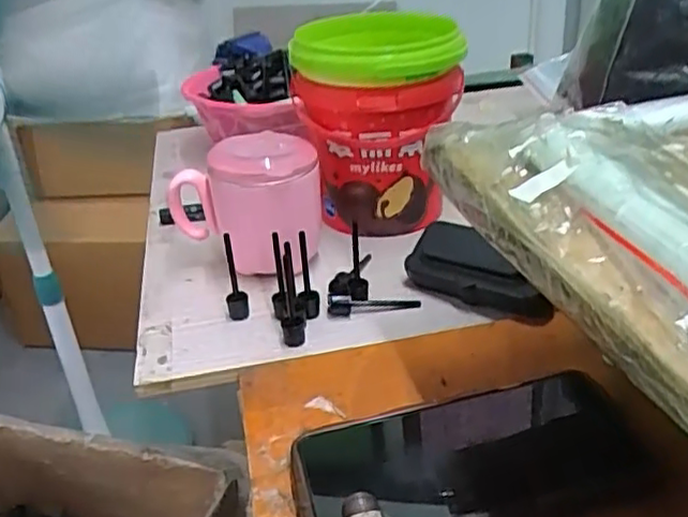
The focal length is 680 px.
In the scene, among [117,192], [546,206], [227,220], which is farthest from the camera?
[117,192]

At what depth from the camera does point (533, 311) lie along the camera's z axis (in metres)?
0.44

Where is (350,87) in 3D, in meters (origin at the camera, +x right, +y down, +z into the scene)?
(0.005, -0.122, 0.490)

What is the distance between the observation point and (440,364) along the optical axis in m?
0.41

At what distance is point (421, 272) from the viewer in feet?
1.58

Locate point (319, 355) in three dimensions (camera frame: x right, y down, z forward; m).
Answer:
(-0.015, 0.061, 0.431)

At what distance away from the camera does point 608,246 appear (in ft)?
0.75

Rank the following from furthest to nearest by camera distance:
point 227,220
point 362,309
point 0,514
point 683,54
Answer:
1. point 0,514
2. point 227,220
3. point 362,309
4. point 683,54

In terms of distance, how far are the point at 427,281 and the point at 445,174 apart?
0.17 metres

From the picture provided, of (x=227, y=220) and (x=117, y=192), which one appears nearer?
(x=227, y=220)

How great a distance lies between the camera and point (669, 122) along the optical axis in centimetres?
30.7

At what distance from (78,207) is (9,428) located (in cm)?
97.8

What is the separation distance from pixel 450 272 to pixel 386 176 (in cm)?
10.4

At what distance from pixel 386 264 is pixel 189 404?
3.457 ft

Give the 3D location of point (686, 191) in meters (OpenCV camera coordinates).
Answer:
(0.124, -0.024, 0.247)

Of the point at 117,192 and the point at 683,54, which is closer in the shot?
the point at 683,54

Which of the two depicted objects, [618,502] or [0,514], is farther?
[0,514]

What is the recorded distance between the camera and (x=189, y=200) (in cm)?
60.2

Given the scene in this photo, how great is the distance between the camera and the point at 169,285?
0.52 meters

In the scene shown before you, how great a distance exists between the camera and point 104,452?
0.75m

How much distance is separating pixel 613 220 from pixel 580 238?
0.01 meters

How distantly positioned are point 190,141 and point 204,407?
2.791 ft

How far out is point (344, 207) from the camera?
21.60 inches
